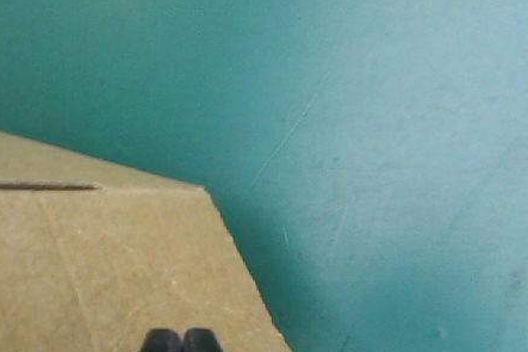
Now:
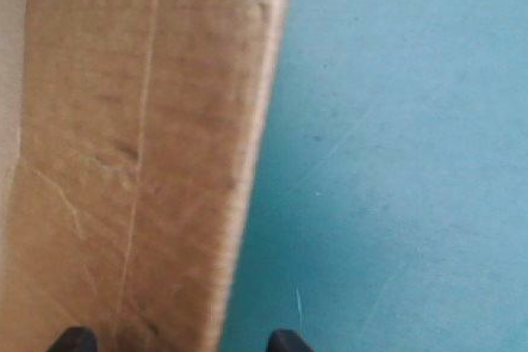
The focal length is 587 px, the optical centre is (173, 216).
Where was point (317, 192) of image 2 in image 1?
[290, 155]
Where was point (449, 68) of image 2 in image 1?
[365, 60]
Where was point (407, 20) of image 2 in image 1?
[333, 36]
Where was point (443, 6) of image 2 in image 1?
[356, 23]
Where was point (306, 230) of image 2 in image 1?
[285, 182]
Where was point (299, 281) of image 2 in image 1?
[285, 218]
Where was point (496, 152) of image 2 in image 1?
[406, 108]
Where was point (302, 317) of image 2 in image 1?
[289, 244]
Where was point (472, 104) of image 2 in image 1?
[384, 80]
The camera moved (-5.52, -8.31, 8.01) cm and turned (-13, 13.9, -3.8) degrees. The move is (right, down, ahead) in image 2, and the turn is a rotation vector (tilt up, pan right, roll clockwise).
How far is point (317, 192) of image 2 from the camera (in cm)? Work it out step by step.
Same point in image 1: (290, 155)
Lens distortion: small
Without the rotation = (290, 155) rotated by (13, -13.9, 3.8) degrees = (156, 20)
Disparity in y = 20 - 192 = -172 px
Pixels from centre = 20 - 216 = -196 px
Depth = (focal length × move down - pixels from centre × move ahead) / disparity = (587 × (-8.31) - (-196) × 8.01) / (-172) = (-4877.97 - (-1569.96)) / (-172) = -3308.01 / (-172) = 19.2 cm
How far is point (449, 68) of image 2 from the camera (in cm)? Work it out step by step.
Same point in image 1: (365, 60)
Lens distortion: small
Without the rotation = (365, 60) rotated by (13, -13.9, 3.8) degrees = (240, -73)
Disparity in x = 240 - 449 = -209 px
Pixels from centre = 240 - 173 = 67 px
Depth = (focal length × move right - pixels from centre × move ahead) / disparity = (587 × (-5.52) - 67 × 8.01) / (-209) = (-3240.24 - 536.67) / (-209) = -3776.91 / (-209) = 18.1 cm
